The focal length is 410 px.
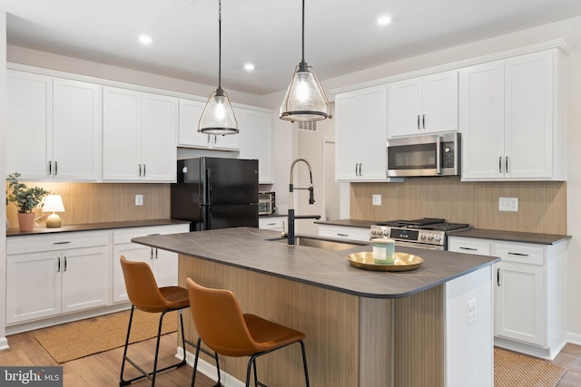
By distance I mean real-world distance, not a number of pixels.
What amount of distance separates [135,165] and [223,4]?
217 cm

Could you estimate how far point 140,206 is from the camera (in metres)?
4.99

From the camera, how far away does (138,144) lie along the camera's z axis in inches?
182

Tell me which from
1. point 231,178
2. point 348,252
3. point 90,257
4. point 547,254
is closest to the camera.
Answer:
point 348,252

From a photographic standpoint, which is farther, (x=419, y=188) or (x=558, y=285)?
(x=419, y=188)

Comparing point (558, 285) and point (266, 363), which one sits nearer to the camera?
point (266, 363)

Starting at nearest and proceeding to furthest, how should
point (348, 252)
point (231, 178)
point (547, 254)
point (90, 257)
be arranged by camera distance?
point (348, 252) → point (547, 254) → point (90, 257) → point (231, 178)

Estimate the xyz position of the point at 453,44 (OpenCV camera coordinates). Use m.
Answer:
(1.61, -1.47, 4.09)

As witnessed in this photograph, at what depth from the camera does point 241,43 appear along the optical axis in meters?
4.06

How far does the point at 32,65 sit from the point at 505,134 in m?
4.57

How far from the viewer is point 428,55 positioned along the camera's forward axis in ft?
14.4

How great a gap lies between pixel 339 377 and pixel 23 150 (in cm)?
349

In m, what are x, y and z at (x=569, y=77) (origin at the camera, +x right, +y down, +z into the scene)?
(2.32, -0.97, 3.45)

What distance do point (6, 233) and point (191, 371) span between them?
2.09m

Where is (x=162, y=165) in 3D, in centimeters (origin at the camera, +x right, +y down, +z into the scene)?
(-150, -33, 483)

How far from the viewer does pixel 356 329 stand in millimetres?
1935

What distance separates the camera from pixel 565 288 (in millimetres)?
3461

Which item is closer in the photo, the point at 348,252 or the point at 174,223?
the point at 348,252

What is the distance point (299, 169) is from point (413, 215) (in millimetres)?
2467

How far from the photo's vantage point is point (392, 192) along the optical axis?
4680 millimetres

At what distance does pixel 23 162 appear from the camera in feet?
12.5

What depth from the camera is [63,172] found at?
4062 mm

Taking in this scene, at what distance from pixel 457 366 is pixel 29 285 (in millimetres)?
3524
